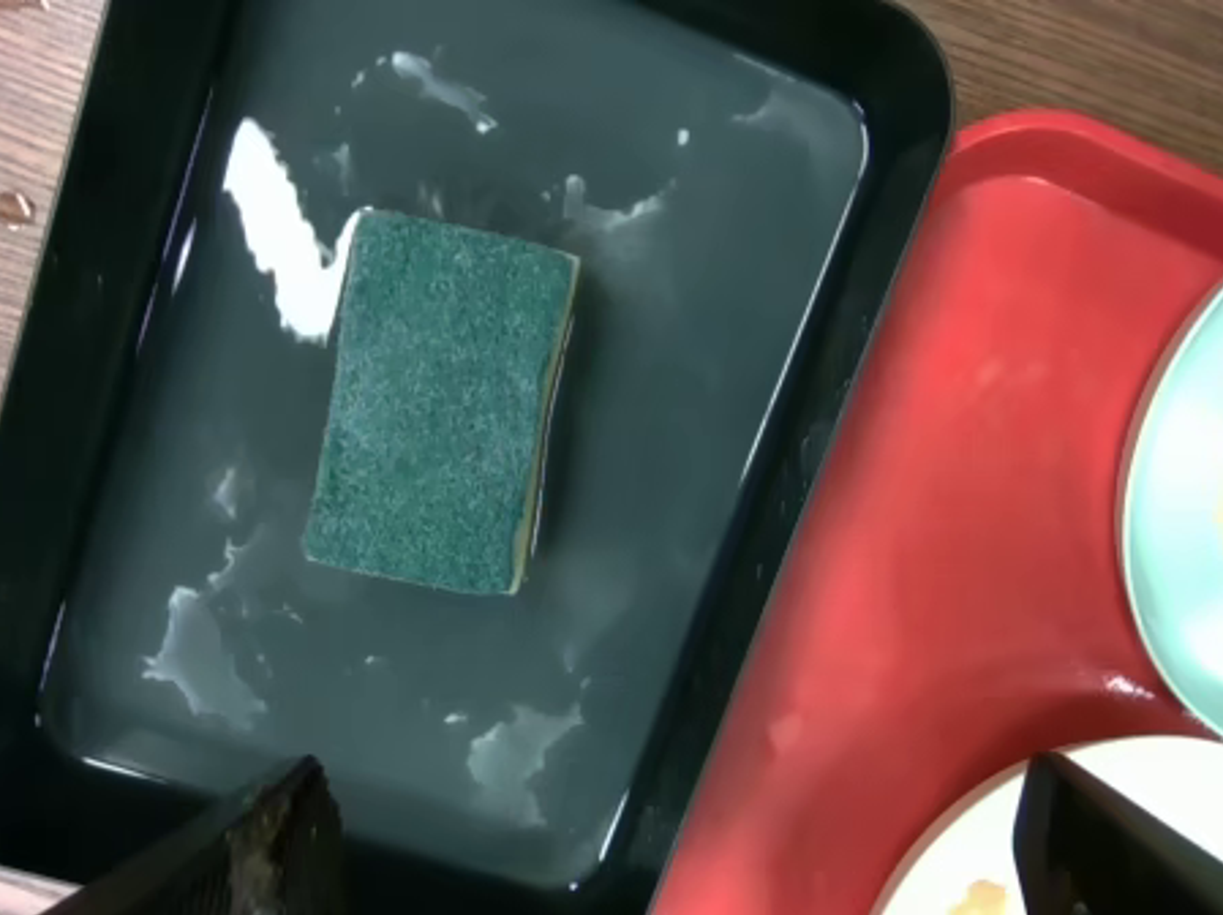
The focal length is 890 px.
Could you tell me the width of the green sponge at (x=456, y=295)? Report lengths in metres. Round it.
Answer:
approx. 0.05 metres
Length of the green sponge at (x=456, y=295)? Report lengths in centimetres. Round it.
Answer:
approx. 9 centimetres
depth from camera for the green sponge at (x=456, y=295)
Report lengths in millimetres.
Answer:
approx. 216 millimetres
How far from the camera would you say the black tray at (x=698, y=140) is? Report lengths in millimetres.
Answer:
approx. 242 millimetres
